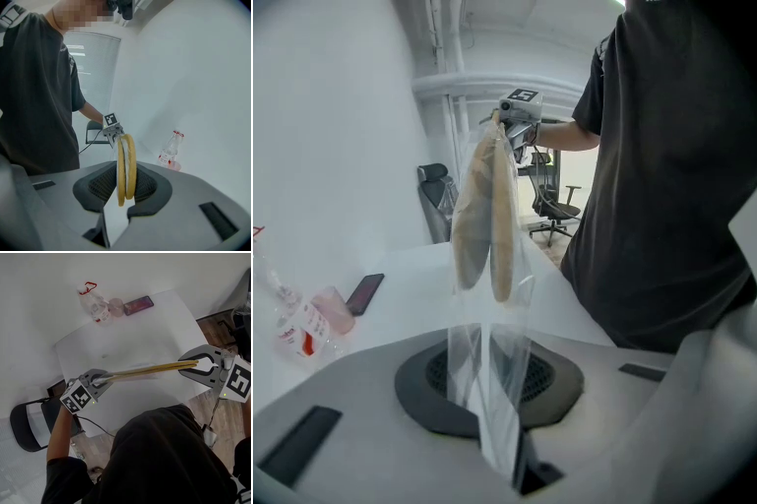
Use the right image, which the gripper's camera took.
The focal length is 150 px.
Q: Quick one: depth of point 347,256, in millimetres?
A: Approx. 290 mm
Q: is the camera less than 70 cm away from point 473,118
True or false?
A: False
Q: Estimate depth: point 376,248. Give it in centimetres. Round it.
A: Approx. 45 cm
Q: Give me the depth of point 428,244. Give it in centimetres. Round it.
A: Approx. 124 cm
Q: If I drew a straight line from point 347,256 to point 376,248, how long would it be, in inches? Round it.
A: Approx. 7 in
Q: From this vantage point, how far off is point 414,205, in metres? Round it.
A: Approx. 0.96 m
